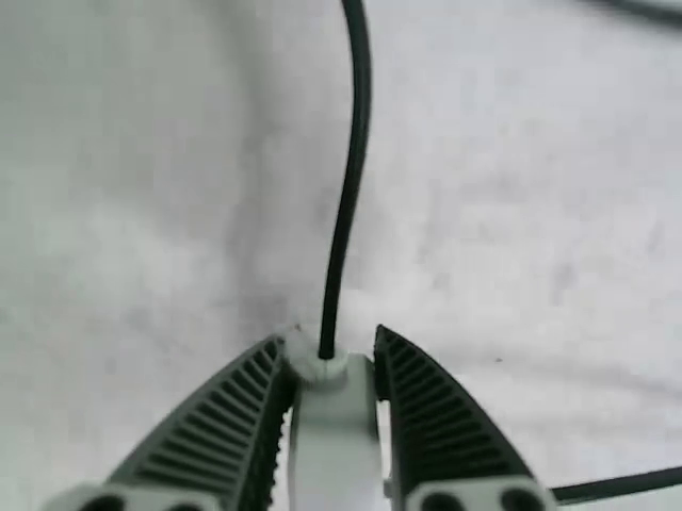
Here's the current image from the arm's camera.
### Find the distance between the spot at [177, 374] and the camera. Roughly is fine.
0.14 m

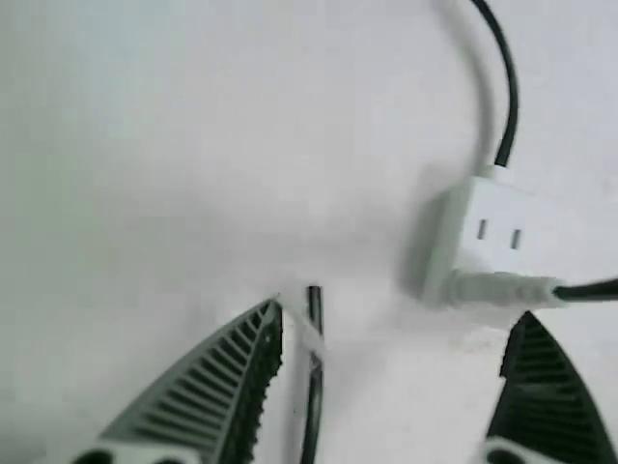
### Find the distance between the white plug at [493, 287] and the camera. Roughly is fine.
0.13 m

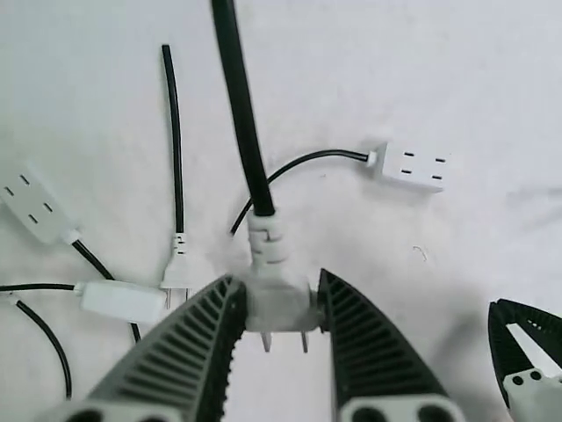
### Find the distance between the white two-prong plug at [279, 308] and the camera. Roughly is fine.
0.12 m

